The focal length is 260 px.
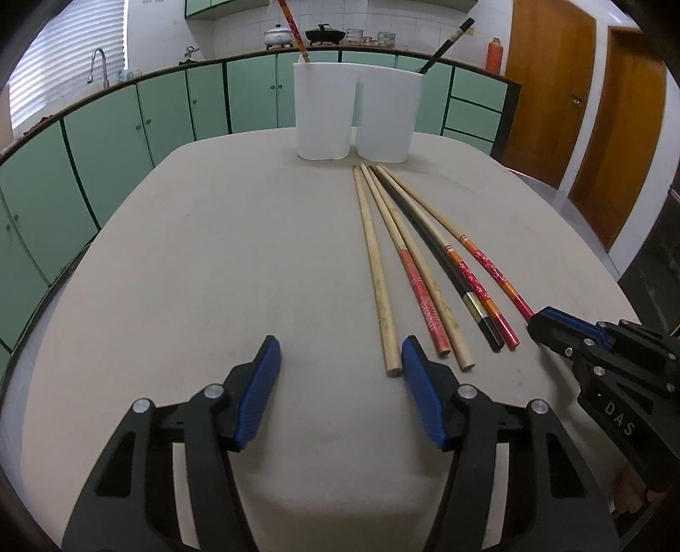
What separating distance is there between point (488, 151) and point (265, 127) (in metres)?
1.663

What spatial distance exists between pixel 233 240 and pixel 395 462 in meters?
0.174

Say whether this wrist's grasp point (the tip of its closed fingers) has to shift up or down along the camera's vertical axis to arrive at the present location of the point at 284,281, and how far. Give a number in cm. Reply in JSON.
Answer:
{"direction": "up", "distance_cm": 3.3}

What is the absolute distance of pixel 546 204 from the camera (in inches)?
10.82

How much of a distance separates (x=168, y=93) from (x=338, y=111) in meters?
1.614

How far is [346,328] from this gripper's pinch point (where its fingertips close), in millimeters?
10

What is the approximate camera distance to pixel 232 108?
1655mm

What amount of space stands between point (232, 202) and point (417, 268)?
173 mm

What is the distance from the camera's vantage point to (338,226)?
19.7cm

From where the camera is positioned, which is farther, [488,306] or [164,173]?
[164,173]

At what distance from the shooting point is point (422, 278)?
0.161 metres

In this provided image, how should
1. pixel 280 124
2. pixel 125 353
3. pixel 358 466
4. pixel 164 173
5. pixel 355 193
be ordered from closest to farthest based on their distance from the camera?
1. pixel 358 466
2. pixel 125 353
3. pixel 355 193
4. pixel 164 173
5. pixel 280 124

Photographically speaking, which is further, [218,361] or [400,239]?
[400,239]

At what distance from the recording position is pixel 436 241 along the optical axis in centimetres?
18.7

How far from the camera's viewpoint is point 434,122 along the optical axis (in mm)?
1427

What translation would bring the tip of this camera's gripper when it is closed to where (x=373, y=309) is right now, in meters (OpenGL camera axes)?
(0.018, 0.018, -0.014)

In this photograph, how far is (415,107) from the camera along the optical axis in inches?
9.71

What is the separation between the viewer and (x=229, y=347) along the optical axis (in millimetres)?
122

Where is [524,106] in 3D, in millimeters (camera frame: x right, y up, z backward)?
(1555, 1469, -1439)

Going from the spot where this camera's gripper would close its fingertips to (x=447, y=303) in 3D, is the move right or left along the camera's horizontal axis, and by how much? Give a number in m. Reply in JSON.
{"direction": "right", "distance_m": 0.064}

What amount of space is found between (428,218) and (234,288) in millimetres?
166

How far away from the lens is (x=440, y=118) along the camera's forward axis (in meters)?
1.391

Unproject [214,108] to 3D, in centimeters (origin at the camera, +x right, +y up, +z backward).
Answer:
(-97.4, 130.1, -151.2)

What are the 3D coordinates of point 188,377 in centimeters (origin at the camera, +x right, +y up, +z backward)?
(-7.7, -5.0, -10.8)

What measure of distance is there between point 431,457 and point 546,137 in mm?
2679

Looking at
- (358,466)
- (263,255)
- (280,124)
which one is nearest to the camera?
(358,466)

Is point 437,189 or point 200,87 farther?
point 200,87
